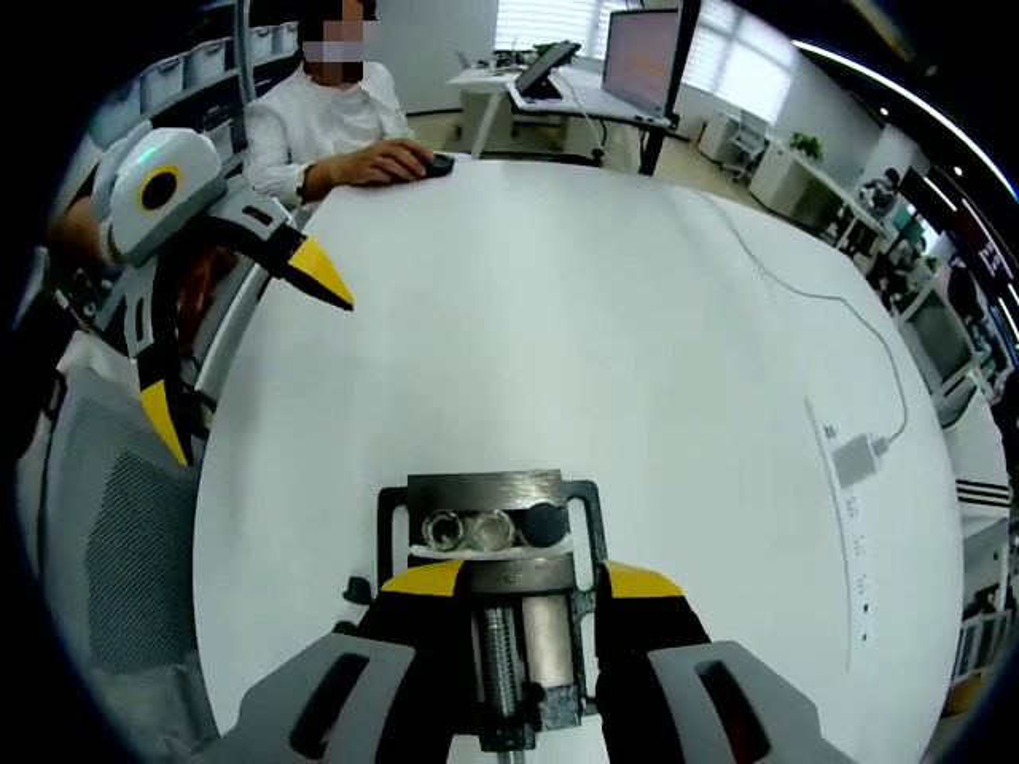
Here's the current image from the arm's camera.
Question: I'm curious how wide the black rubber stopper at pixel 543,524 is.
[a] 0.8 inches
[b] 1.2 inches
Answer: [a] 0.8 inches

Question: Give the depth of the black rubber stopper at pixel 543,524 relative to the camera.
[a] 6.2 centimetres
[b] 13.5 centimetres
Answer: [b] 13.5 centimetres

